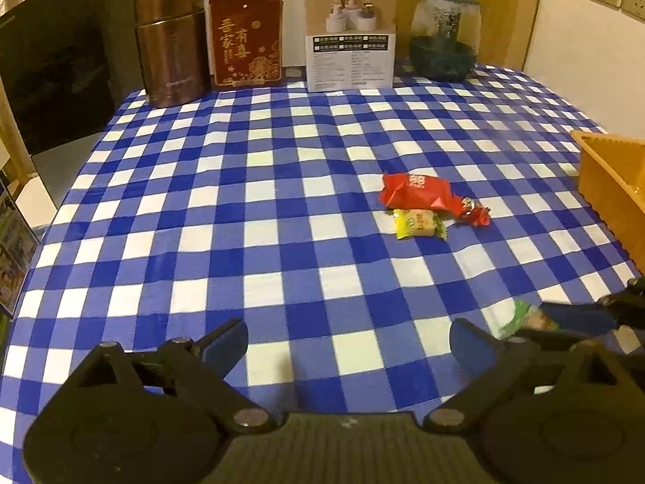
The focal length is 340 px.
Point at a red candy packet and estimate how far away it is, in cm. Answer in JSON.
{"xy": [403, 190], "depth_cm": 28.4}
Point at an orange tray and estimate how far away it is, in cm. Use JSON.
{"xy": [620, 164], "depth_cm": 33.1}
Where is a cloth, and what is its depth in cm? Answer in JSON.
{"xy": [222, 206], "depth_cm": 28.4}
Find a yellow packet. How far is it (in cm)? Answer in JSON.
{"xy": [411, 222], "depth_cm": 27.3}
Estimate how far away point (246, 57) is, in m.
0.434
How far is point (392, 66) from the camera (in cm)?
45.9
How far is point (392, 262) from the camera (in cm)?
25.3
